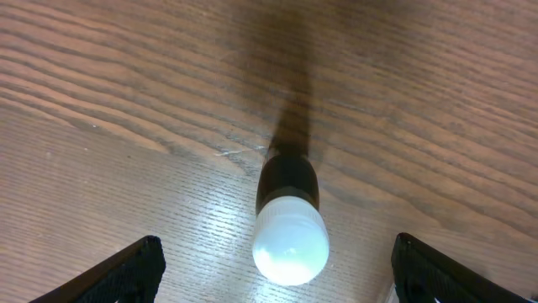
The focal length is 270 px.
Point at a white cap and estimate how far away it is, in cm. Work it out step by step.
Location: (290, 247)
Edges: (290, 196), (290, 284)
Apparent size = 284 − 196 = 88 px
Real size ≈ 3.3 cm
Depth = focal length × real size ÷ apparent size = 270 × 3.3 ÷ 88 = 10.1 cm
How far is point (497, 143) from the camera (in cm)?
20.3
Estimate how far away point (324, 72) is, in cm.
19.8
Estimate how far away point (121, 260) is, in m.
0.07
